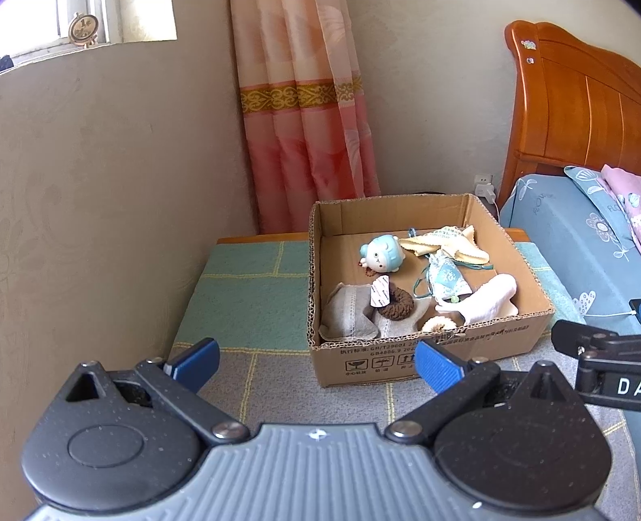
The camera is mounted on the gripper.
Operator: For this image, determine the depth of the brown scrunchie near column 397, row 303. Use centimetres. Just the number.
Robot: 30.5
Operator: Checking: how far is the cardboard box near column 401, row 355 from my camera right now in centimetres? Just the number.
Robot: 24.8
Operator: distance the yellow cloth near column 446, row 240 and the white sock near column 482, row 300
Use centimetres. Just the number.
Robot: 12.9
Operator: how far away is the yellow cloth near column 446, row 240 from the camera in this shot
Use centimetres. Just the number.
Robot: 38.5
